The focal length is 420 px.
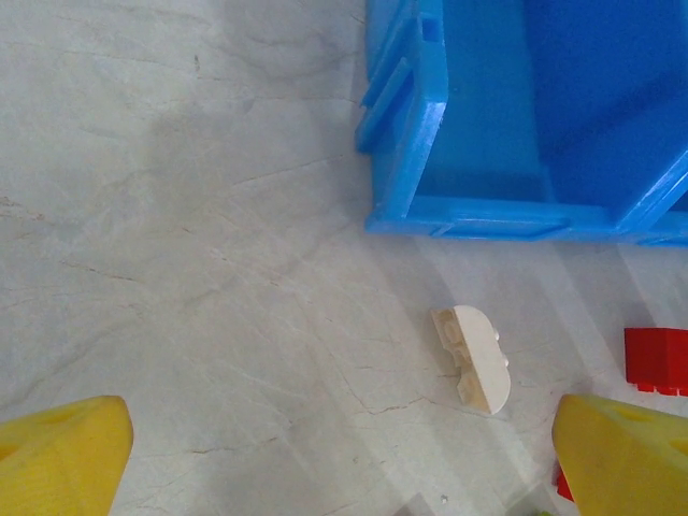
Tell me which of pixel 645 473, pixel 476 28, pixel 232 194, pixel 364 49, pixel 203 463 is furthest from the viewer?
pixel 476 28

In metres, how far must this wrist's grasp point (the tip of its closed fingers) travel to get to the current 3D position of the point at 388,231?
0.158

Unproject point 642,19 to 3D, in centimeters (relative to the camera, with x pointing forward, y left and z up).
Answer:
(22.9, -16.6, 13.1)

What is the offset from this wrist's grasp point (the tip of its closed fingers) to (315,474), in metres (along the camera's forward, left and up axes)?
(0.146, 0.013, -0.087)

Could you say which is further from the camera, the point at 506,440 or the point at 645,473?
the point at 506,440

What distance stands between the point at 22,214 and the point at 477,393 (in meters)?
0.274

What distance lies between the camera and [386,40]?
0.245 meters

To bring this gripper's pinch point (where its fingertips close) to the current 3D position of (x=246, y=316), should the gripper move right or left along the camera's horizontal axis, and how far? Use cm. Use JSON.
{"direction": "left", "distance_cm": 5.4}

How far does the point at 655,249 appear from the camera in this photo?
12.55 inches

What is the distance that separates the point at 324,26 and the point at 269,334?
0.691 ft

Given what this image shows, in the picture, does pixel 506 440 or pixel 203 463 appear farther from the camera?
pixel 506 440

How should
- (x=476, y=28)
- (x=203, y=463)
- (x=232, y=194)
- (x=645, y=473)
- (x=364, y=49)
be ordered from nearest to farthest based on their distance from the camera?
(x=645, y=473), (x=203, y=463), (x=232, y=194), (x=364, y=49), (x=476, y=28)

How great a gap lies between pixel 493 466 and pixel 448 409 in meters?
0.046

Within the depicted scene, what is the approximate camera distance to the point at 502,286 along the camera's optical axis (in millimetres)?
285

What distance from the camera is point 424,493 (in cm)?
25.0

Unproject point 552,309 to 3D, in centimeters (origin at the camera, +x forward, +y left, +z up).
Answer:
(29.0, -14.8, -3.4)

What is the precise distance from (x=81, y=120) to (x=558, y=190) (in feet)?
1.002

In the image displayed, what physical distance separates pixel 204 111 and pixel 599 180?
0.801 ft

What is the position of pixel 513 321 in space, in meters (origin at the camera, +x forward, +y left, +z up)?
(0.282, -0.118, -0.042)

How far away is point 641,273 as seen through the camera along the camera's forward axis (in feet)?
1.023

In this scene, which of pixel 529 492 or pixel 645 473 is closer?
pixel 645 473

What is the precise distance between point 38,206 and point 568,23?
13.79 inches

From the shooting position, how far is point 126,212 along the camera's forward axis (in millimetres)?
240

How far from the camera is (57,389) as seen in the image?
21.8cm

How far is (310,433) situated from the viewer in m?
0.242

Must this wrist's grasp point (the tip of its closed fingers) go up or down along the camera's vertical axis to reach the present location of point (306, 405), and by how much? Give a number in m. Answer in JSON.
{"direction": "down", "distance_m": 0.050}

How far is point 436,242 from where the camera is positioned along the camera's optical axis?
27.9cm
